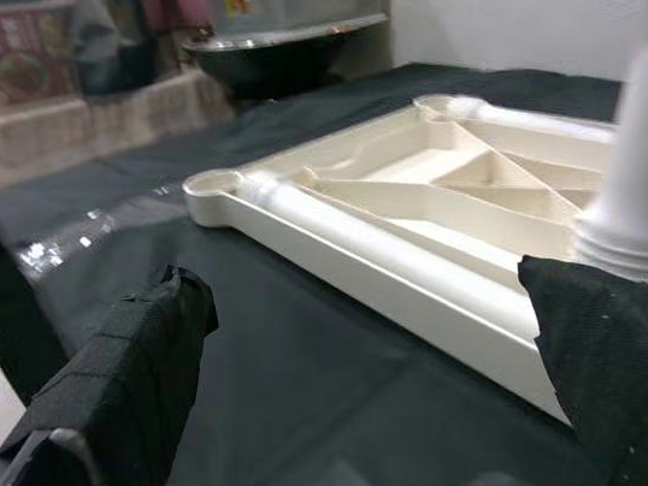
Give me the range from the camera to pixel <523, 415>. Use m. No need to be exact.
approx. 0.26 meters

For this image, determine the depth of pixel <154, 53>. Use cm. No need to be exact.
approx. 118 centimeters

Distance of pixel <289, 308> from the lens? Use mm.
approx. 357 millimeters

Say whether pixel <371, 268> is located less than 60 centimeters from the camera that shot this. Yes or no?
yes

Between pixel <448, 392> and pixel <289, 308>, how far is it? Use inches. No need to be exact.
approx. 5 inches

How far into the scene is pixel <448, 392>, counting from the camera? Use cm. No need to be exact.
approx. 28 centimeters

